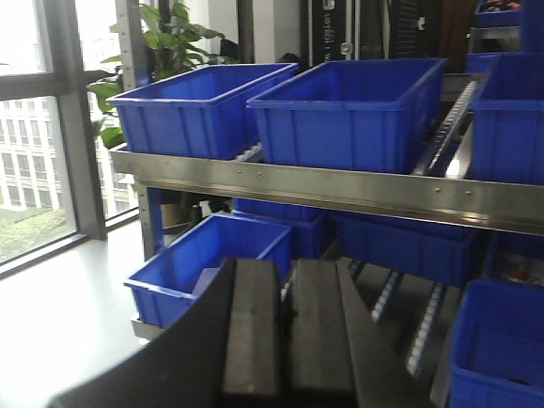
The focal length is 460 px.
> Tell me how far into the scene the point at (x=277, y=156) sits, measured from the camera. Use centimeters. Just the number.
103.3
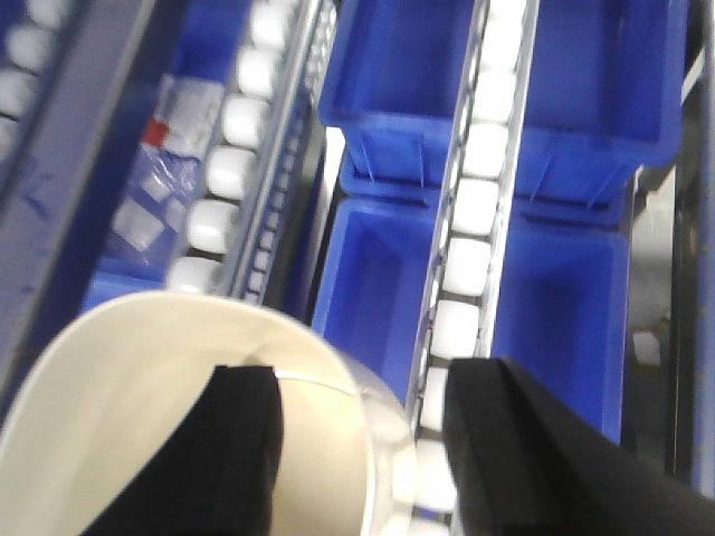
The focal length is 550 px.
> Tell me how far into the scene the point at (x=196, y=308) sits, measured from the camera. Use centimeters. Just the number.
20.4
